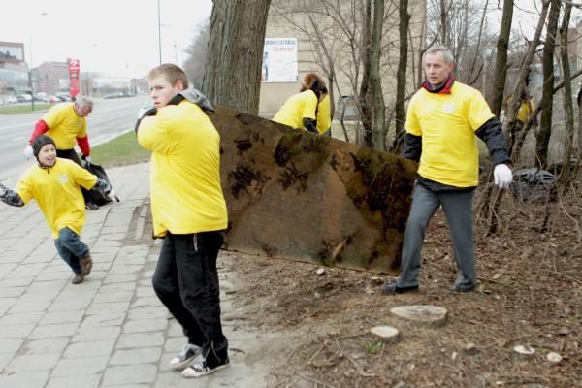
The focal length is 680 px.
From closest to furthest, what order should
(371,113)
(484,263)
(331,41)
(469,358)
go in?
(469,358) < (484,263) < (371,113) < (331,41)

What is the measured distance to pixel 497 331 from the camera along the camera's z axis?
4.05 m

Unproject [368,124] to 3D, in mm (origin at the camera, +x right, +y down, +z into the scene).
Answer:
(1099, -988, 9633)

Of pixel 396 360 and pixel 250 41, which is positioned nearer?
pixel 396 360

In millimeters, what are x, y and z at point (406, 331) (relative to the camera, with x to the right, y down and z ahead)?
(688, 815, 4012)

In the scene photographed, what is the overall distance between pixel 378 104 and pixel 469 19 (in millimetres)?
3679

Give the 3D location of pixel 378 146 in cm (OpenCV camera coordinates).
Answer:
(110, -59, 850)

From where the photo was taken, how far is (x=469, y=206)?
15.9 feet

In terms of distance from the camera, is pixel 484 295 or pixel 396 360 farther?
pixel 484 295

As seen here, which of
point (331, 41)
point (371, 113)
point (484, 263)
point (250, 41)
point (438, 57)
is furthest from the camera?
point (331, 41)

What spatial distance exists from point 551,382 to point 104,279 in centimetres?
419

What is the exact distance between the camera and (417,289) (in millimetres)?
4961

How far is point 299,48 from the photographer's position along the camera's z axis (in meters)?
34.2

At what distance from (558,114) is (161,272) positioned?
8144 millimetres

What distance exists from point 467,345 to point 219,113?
95.4 inches

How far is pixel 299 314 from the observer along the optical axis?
16.0 feet

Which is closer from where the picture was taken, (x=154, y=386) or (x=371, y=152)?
(x=154, y=386)

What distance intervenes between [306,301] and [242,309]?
0.49 m

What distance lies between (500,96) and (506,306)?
266 cm

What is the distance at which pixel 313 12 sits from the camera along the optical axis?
11594 millimetres

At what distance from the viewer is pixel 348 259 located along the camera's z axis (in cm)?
518

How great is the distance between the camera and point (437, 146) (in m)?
4.75

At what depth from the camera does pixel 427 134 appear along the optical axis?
481 centimetres
